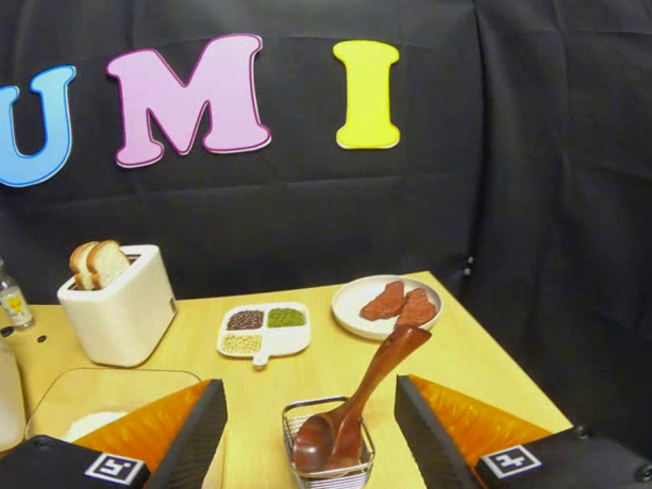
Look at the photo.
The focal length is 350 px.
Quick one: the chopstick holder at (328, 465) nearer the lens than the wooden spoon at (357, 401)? Yes.
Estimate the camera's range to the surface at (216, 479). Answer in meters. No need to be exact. Looks like 0.27 meters.
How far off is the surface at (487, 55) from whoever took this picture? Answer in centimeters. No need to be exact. Around 77 centimeters.
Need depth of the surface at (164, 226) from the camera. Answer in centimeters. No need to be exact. 73 centimeters.
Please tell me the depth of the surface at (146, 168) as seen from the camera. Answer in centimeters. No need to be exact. It's 67 centimeters away.
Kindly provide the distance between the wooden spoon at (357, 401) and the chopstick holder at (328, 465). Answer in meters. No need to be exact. 0.07 meters or so.
